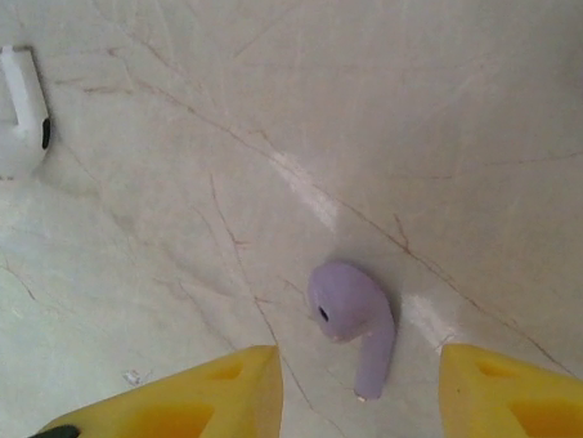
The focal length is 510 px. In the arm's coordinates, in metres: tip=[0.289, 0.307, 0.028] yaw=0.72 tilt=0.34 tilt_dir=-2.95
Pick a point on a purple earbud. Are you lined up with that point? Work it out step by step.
Purple earbud: pixel (349, 305)
Going straight down, the gripper lands at: (376, 335)
Gap right in the picture ≈ -0.004 m
Gap up in the picture ≈ 0.009 m
Picture right, in the arm's axes = (cos(yaw), sin(yaw)) = (cos(0.72), sin(0.72)) = (0.752, 0.659)
Picture up, in the arm's axes = (-sin(yaw), cos(yaw)) = (-0.659, 0.752)
Move = gap right * picture right + gap up * picture up = -0.004 * (0.752, 0.659) + 0.009 * (-0.659, 0.752) = (-0.009, 0.004) m
New position = tip + move = (0.289, 0.307) + (-0.009, 0.004) = (0.280, 0.311) m
Length of the move = sqrt((-0.009)^2 + 0.004^2) = 0.010 m
Lined up (within 0.02 m)? 0.010 < 0.02, so yes
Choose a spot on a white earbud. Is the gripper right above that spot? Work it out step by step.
White earbud: pixel (0, 151)
Going straight down, the gripper lands at: (376, 335)
Gap right in the picture ≈ -0.087 m
Gap up in the picture ≈ 0.035 m
Picture right, in the arm's axes = (cos(yaw), sin(yaw)) = (cos(0.72), sin(0.72)) = (0.752, 0.659)
Picture up, in the arm's axes = (-sin(yaw), cos(yaw)) = (-0.659, 0.752)
Move = gap right * picture right + gap up * picture up = -0.087 * (0.752, 0.659) + 0.035 * (-0.659, 0.752) = (-0.088, -0.031) m
New position = tip + move = (0.289, 0.307) + (-0.088, -0.031) = (0.201, 0.276) m
Length of the move = sqrt((-0.088)^2 + (-0.031)^2) = 0.093 m
Lined up (within 0.02 m)? 0.093 >= 0.02, so no
